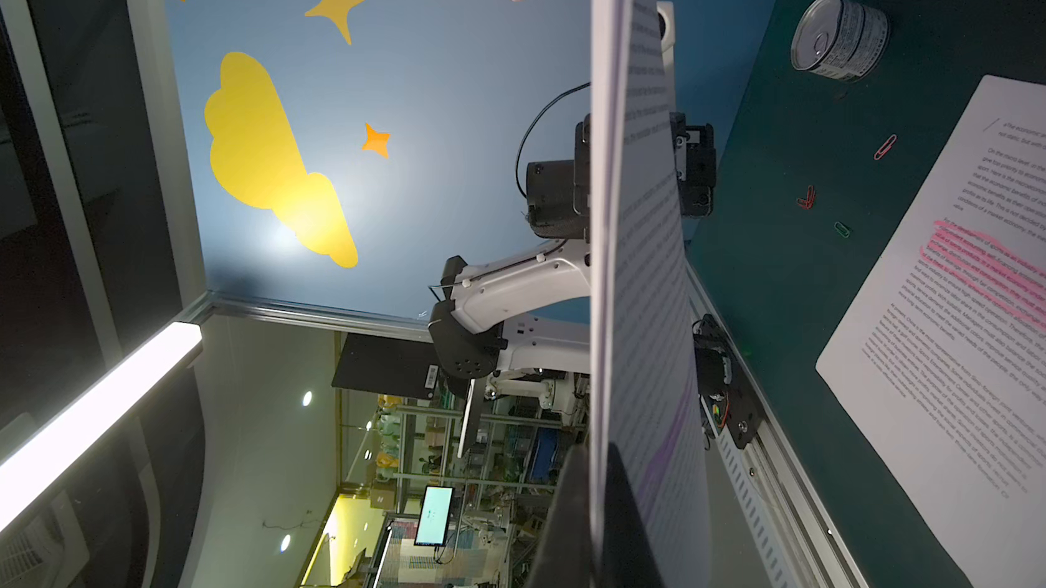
The true width of the can is 0.093 meters.
From the lens, the can is about 0.439 meters away.
